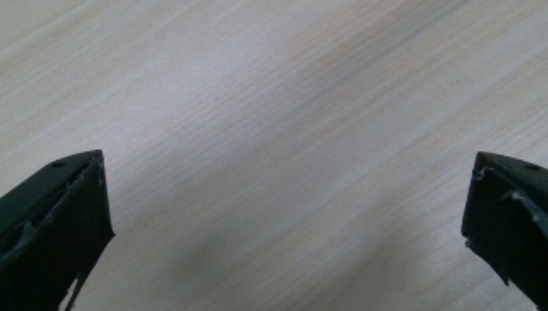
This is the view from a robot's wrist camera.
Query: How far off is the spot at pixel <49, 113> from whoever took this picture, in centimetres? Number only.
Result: 13.7
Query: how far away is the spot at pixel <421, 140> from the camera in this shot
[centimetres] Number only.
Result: 13.1
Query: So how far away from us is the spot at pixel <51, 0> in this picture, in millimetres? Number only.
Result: 150
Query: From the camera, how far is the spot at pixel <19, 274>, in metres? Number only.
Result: 0.059
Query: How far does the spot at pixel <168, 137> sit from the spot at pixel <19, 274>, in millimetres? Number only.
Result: 80
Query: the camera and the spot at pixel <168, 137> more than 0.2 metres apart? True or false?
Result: False
